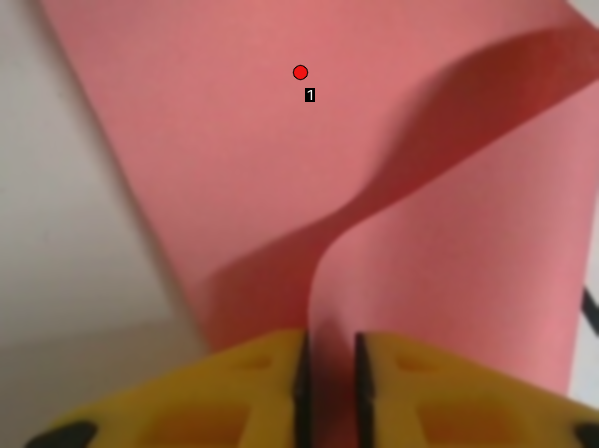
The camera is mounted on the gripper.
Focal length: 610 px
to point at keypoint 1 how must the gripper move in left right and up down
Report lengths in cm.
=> left: 0.6 / up: 3.5
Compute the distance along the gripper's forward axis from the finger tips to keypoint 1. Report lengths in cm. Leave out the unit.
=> 3.1
